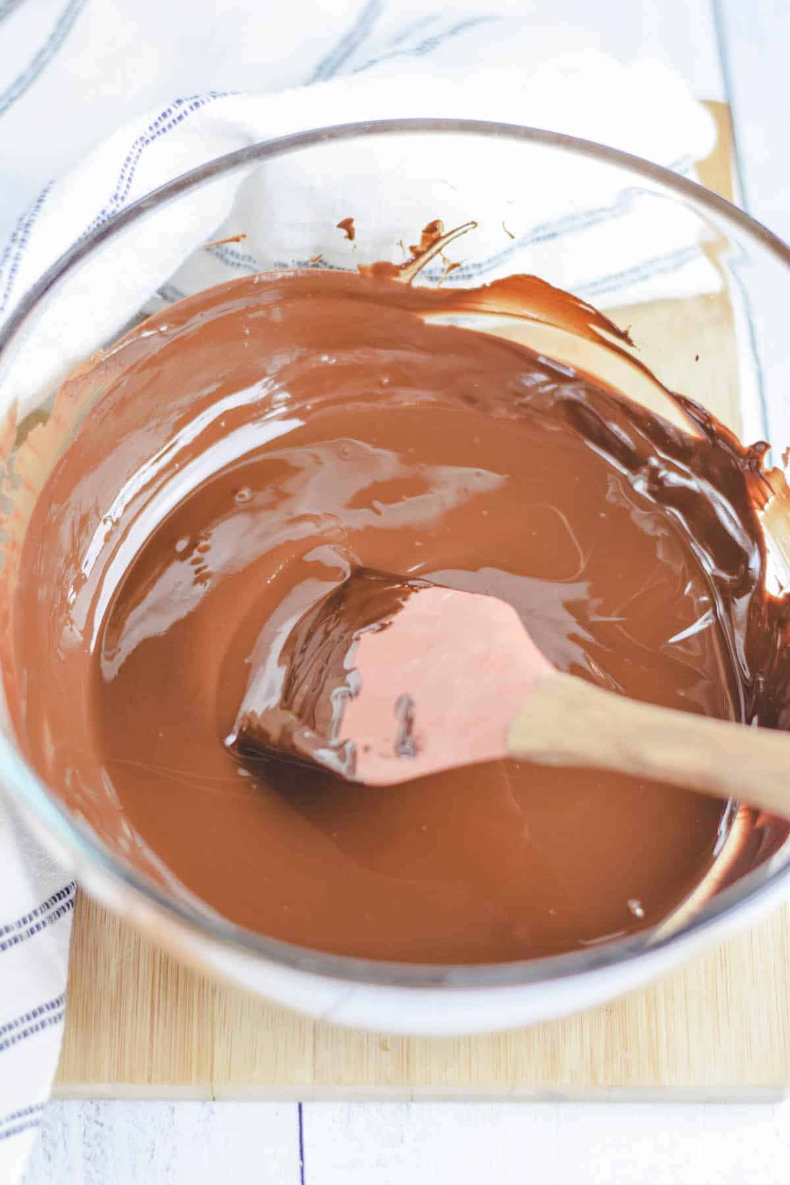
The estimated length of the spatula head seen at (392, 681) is 82 millimeters.
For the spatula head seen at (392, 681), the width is 56 millimeters.
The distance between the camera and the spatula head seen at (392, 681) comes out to 481 millimeters.
